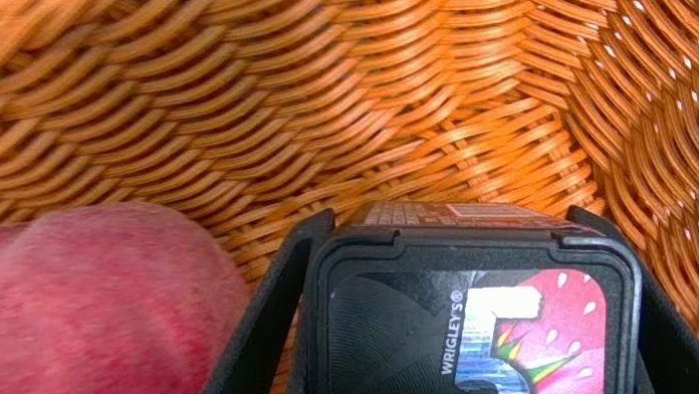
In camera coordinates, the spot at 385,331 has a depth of 8 cm.
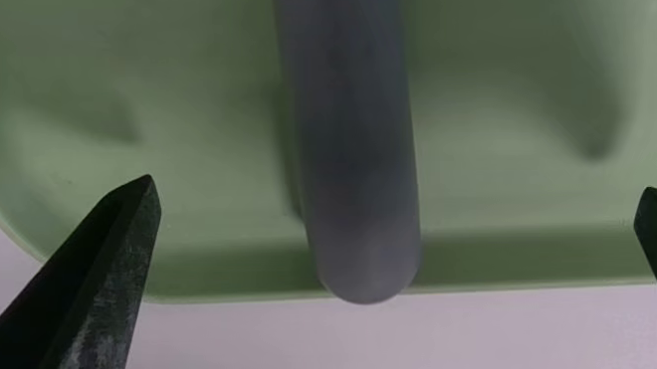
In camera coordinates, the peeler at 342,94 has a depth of 11 cm.
